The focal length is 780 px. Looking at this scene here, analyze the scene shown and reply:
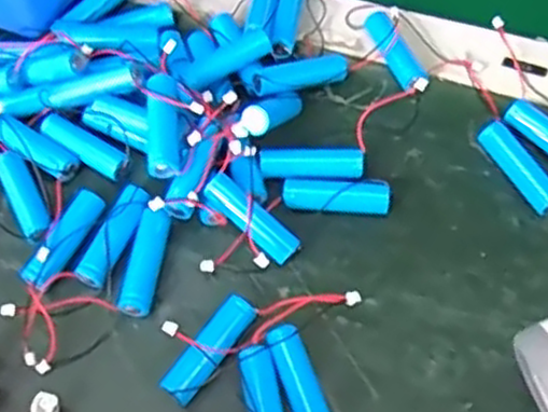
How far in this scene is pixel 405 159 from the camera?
392 mm

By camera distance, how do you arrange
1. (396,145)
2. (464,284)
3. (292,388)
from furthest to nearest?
(396,145) > (464,284) > (292,388)

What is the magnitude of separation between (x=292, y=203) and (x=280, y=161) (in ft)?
0.073

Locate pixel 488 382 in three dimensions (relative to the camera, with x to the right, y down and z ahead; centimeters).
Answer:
(9.1, 7.4, 33.3)

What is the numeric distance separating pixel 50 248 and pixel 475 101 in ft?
0.739

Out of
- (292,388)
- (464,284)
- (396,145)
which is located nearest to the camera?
(292,388)

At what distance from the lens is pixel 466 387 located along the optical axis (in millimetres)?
333

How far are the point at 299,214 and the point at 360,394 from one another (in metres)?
0.089

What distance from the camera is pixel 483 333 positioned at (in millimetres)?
344

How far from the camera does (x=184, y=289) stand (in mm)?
361

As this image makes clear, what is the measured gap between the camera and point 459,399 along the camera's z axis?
33.1cm

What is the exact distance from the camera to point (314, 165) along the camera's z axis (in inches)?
14.80

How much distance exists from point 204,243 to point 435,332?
0.115 m

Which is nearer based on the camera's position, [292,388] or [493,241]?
[292,388]

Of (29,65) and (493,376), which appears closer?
(493,376)

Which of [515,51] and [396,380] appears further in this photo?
[515,51]

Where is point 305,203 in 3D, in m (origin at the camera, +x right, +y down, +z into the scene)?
(0.015, -0.001, 0.371)

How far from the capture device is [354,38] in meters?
0.428

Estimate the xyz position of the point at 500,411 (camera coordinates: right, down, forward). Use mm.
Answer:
(94, 85, 327)

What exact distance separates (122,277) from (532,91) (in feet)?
0.752

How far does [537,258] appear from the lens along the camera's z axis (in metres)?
0.362

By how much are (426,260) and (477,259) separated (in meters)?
0.023

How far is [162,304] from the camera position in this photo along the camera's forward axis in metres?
0.356
